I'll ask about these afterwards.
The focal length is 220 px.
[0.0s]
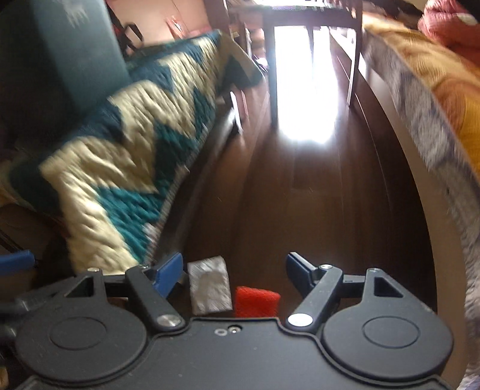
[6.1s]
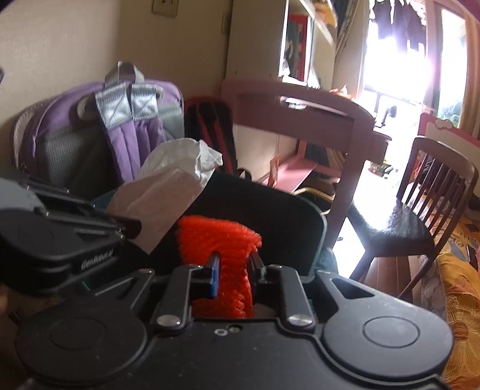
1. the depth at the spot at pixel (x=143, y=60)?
415mm
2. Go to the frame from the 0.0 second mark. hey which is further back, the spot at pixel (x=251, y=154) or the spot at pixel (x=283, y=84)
The spot at pixel (x=283, y=84)
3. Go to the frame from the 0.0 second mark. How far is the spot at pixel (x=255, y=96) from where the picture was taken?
947mm
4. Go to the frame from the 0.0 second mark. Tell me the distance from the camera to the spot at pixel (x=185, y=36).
1104mm
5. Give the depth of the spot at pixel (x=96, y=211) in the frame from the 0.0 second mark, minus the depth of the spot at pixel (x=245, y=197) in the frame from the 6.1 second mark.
-83mm
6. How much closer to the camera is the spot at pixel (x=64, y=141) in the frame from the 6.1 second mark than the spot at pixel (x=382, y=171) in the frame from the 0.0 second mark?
379mm
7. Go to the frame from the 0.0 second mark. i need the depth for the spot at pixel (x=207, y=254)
534mm
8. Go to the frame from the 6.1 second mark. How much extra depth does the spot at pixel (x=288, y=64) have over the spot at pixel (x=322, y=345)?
622mm
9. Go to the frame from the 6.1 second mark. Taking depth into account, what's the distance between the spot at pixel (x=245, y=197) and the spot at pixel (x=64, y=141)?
235mm
